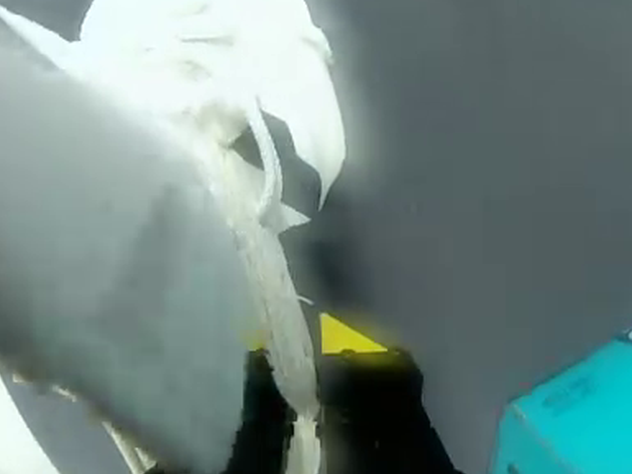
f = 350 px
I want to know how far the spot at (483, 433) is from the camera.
about 216 mm
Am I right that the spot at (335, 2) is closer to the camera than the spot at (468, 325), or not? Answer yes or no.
yes
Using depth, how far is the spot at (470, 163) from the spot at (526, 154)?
about 42 mm
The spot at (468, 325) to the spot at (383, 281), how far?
about 66 mm
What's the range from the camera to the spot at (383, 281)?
about 183 mm
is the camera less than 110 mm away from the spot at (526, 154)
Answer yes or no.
no
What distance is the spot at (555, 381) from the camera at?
about 205 mm
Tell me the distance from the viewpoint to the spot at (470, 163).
about 174 mm
